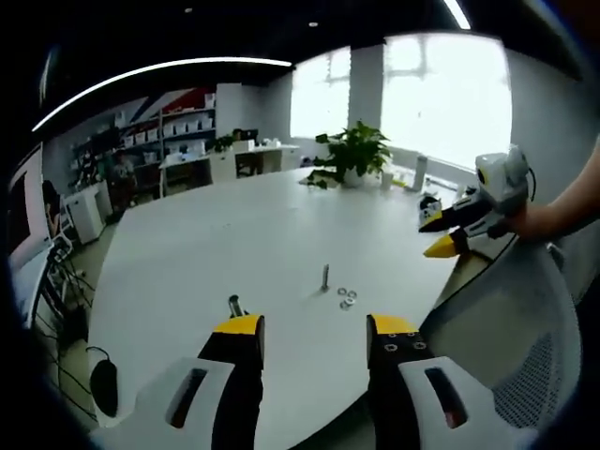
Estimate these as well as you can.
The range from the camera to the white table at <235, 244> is 50.9 cm.
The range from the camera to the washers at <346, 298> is 35.7 cm.
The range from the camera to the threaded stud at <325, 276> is 36.0 cm.
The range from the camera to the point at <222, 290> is 35.8 cm.
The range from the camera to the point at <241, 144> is 279.2 cm.
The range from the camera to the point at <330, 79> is 289.5 cm.
